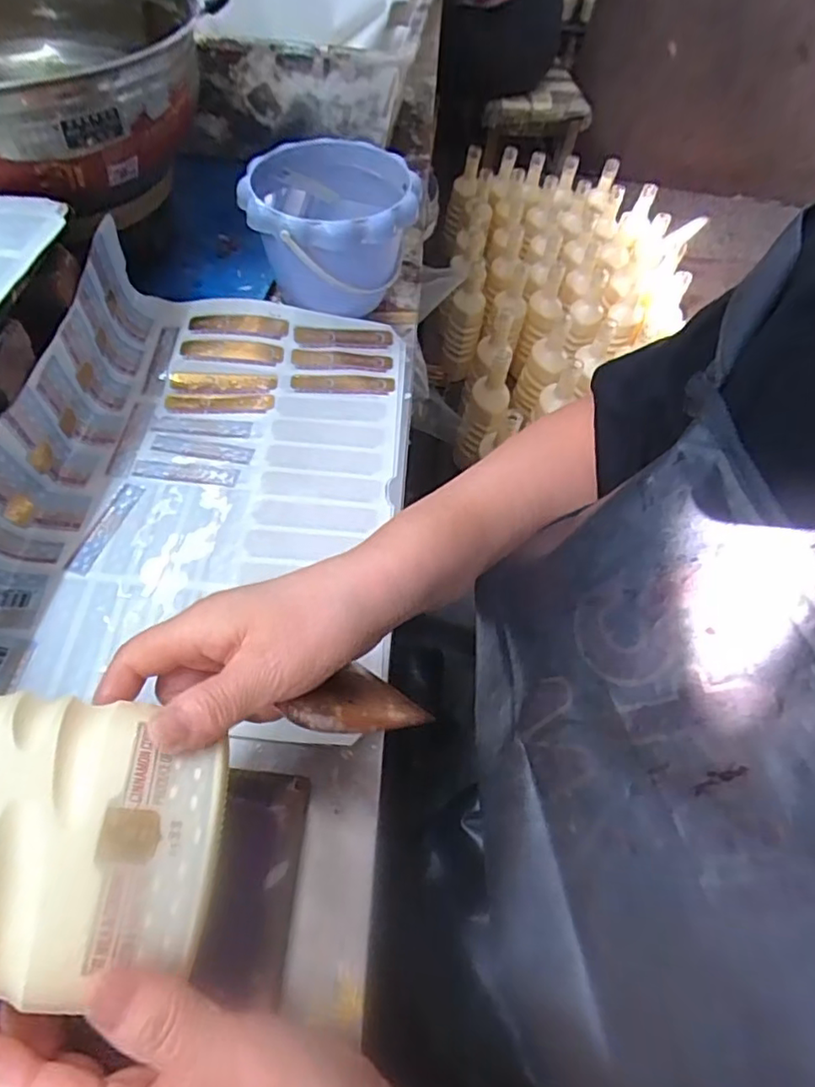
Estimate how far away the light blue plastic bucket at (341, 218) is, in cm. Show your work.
Edges: (236, 202), (421, 202)
Physical size ≈ 17.5 cm
Apparent size = 421 − 236 = 185 px
Focal length ≈ 600 px
Distance from the camera = focal length × physical size / apparent size = 600 × 17.5 / 185 = 56.8 cm
